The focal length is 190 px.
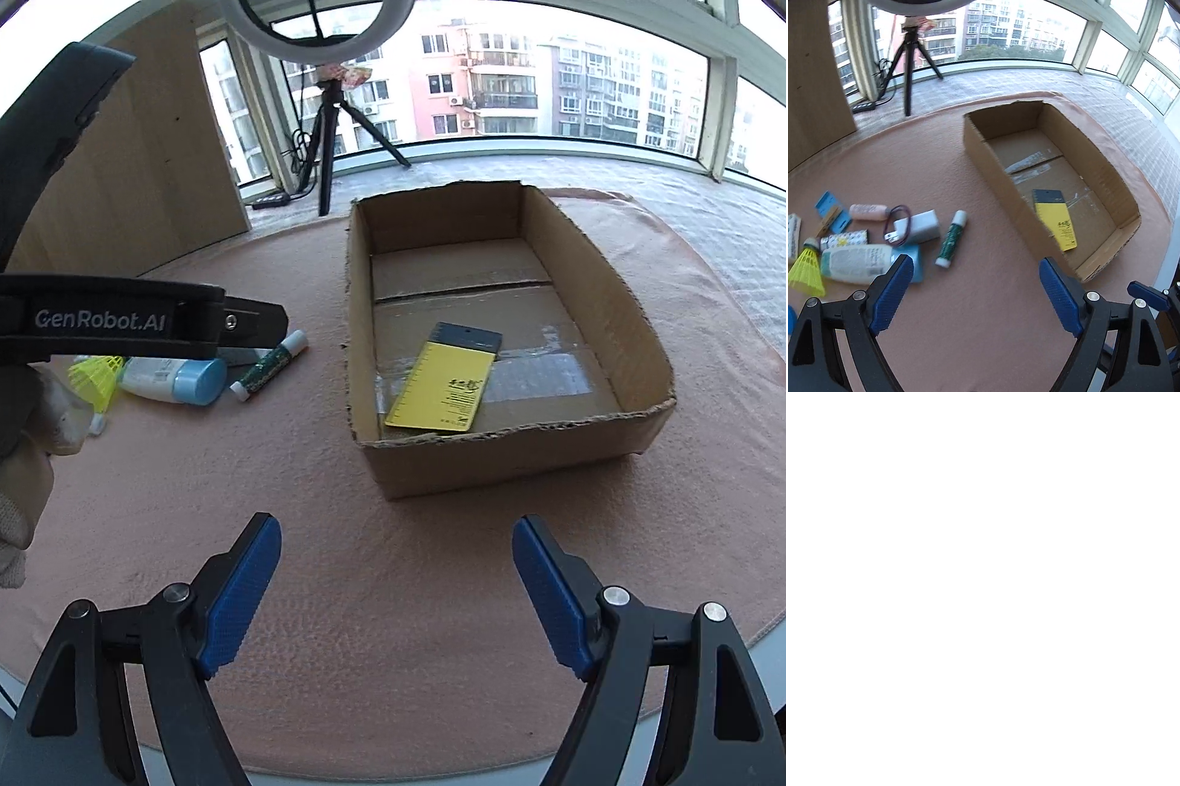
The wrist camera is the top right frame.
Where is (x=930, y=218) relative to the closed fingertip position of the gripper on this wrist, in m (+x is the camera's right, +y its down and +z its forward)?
(-0.052, -0.018, 0.063)

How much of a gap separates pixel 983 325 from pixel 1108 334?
0.623ft

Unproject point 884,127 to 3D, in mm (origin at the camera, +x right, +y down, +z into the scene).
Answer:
(-194, -137, 307)

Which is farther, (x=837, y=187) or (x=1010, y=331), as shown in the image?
(x=837, y=187)

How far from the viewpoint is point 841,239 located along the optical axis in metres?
0.183

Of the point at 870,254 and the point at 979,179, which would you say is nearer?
the point at 870,254

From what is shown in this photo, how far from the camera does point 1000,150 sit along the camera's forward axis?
294 mm

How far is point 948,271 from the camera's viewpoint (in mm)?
197

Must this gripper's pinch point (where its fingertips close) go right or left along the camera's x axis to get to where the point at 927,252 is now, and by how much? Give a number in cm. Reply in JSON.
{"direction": "left", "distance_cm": 6.1}

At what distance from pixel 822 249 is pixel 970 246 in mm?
206

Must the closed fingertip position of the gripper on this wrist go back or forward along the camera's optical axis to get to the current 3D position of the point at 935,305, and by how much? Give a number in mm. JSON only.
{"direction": "forward", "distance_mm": 46}

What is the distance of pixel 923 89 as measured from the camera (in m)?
0.394

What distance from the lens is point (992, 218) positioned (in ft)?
0.777

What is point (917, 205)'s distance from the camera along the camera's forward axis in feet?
0.767

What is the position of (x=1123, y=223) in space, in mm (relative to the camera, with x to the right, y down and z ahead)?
(225, 39, 233)

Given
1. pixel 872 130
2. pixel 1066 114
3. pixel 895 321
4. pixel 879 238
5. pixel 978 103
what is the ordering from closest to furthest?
1. pixel 895 321
2. pixel 879 238
3. pixel 872 130
4. pixel 978 103
5. pixel 1066 114

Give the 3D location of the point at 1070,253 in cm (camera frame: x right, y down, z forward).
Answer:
(11.6, 7.5, 21.9)

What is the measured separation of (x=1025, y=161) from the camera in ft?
0.944

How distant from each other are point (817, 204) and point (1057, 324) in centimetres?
38.1

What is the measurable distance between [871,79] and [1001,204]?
1.316 feet

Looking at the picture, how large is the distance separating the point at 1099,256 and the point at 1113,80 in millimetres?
1313

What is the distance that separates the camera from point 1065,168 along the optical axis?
0.296 meters

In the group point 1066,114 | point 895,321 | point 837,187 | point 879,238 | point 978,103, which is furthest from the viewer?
point 1066,114

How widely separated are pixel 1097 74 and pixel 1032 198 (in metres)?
1.070

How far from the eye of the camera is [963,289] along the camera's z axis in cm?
18.8

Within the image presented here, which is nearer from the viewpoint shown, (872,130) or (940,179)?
(940,179)

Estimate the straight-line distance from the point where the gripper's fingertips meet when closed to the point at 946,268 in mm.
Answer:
89
